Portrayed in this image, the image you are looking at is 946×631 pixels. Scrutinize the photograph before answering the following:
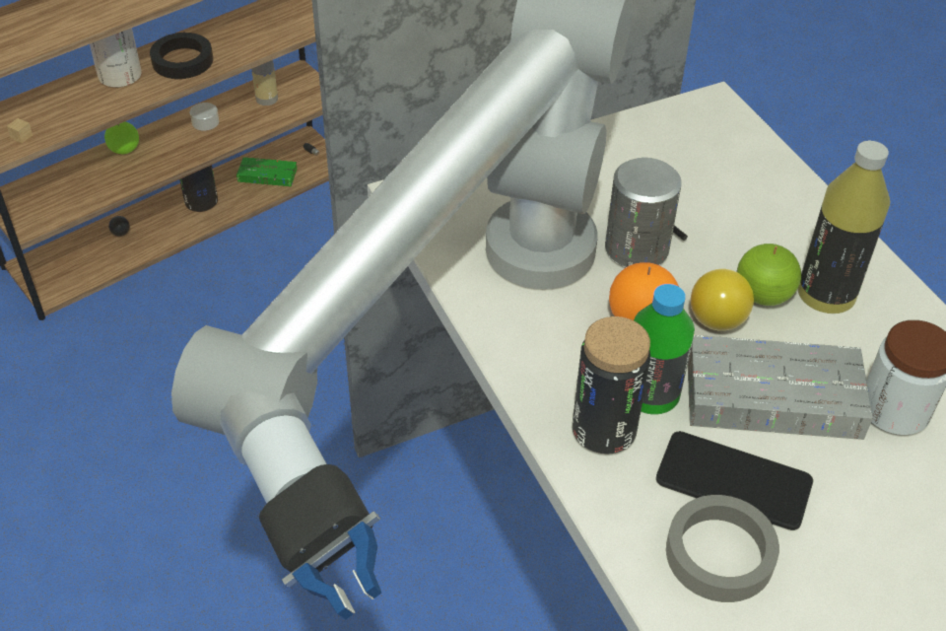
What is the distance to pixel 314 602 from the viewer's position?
1867mm

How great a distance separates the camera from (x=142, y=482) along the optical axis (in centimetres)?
201.3

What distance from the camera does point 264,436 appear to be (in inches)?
42.76

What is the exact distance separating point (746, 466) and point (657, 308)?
0.183 metres

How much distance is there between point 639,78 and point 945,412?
0.680m

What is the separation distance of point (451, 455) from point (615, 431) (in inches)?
35.31

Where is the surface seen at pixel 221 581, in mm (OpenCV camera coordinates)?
(-387, 408, 1890)

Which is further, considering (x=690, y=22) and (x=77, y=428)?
(x=77, y=428)

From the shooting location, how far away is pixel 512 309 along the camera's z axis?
53.24 inches

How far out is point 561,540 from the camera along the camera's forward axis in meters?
1.948

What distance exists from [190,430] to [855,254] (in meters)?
1.217

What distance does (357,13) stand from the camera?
1.444m

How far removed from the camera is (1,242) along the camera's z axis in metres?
2.392

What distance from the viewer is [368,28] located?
4.806 ft

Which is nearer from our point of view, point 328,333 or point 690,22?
point 328,333

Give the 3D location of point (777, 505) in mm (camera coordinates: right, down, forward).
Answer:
(290, 181, 1171)

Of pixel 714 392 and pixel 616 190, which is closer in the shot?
pixel 714 392
